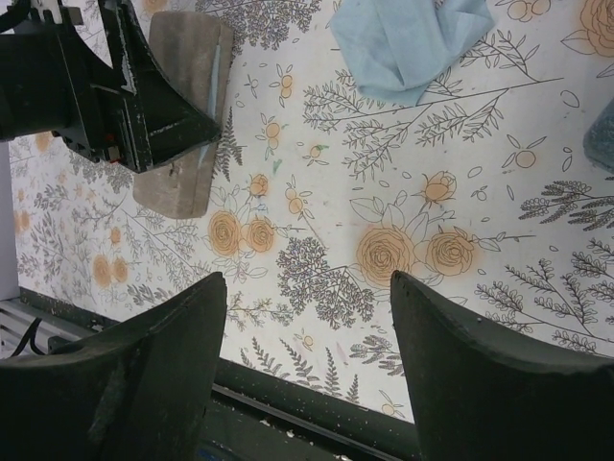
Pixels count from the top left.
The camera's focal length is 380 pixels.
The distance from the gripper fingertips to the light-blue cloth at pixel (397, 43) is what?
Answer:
That's about 15.6 centimetres.
